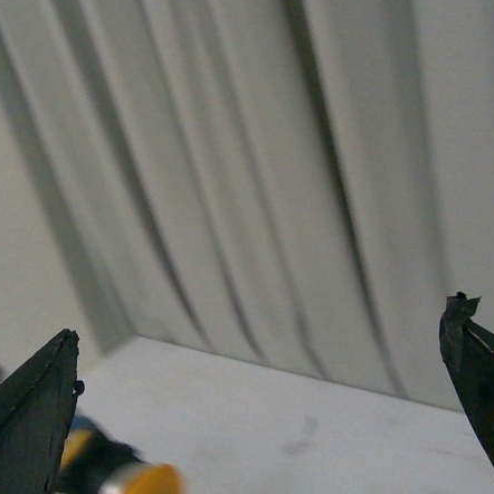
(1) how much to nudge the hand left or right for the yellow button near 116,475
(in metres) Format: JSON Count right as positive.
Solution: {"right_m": -0.045}
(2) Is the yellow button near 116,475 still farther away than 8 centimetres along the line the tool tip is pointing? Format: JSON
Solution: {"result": false}
